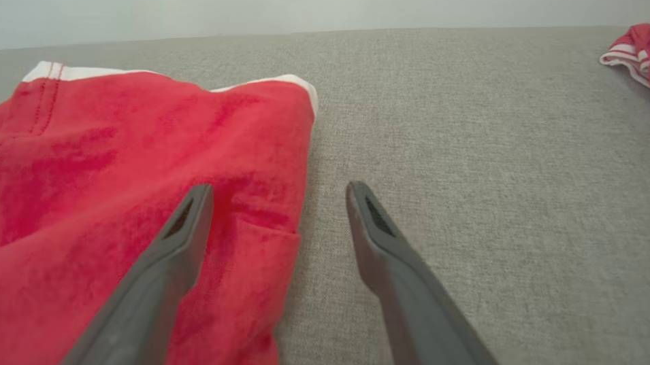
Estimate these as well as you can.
Question: Depth estimate for pixel <532, 4>, please.
Answer: 16.5 inches.

Question: At what distance from the camera does pixel <263, 155> appear?
Answer: 4.5 inches.

Question: So how far away from us is pixel <71, 179> in this picture?
Answer: 4.6 inches.

Question: Pixel <1, 326> or pixel <550, 73>: which one is nearer the camera?
Answer: Pixel <1, 326>.

Question: closer to camera: pixel <180, 26> or pixel <480, 99>?
Answer: Pixel <480, 99>.

Question: Could you work out the distance between pixel <550, 73> and pixel <480, 99>?
Answer: 2.5 inches.

Question: If you stretched a string from pixel <532, 4> straight to pixel <263, 155>, how long would it be?
Answer: 18.1 inches.

